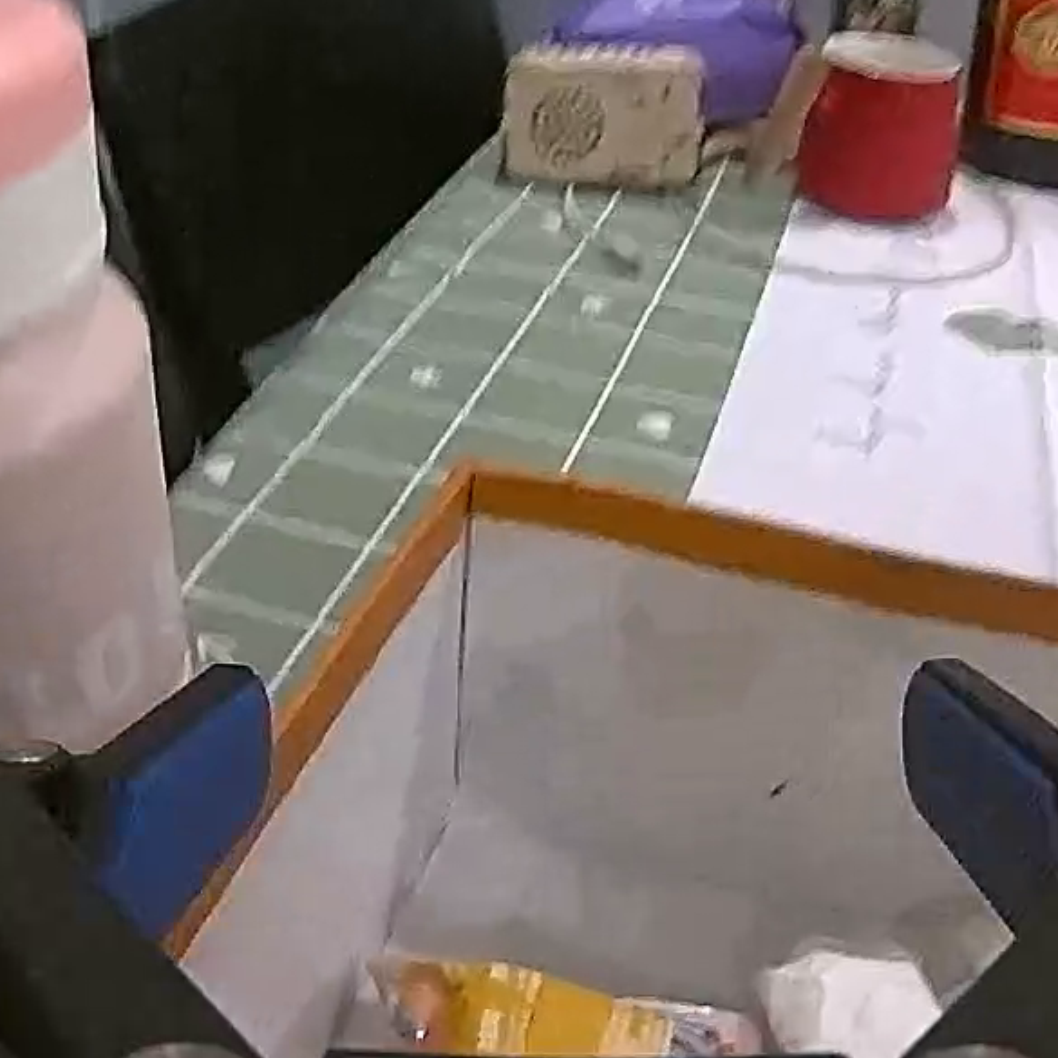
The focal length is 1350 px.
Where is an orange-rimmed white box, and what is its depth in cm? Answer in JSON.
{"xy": [916, 579], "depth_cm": 27.6}
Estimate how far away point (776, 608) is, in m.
0.284
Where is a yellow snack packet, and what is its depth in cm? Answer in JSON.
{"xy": [534, 1001], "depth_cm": 24.6}
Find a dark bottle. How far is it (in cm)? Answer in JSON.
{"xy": [1048, 6], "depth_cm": 76.9}
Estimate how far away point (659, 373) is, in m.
0.580
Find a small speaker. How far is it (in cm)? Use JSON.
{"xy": [597, 114], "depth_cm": 74.1}
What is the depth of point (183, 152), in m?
0.588
